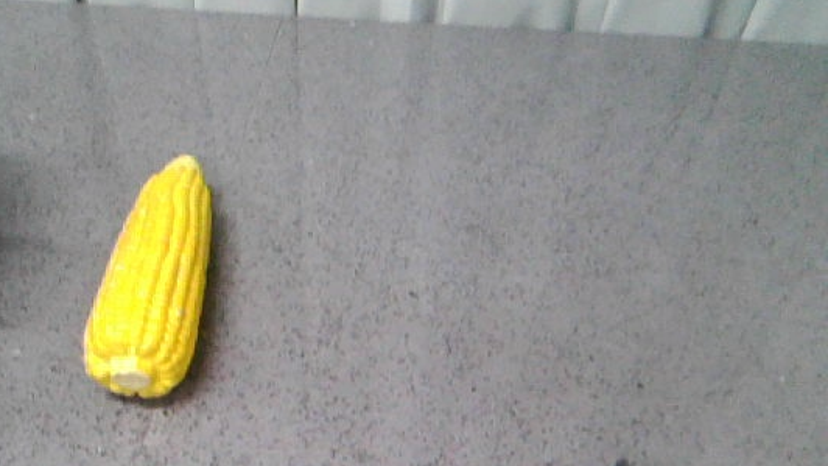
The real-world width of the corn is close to 4.8 centimetres.
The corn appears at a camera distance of 34.8 centimetres.
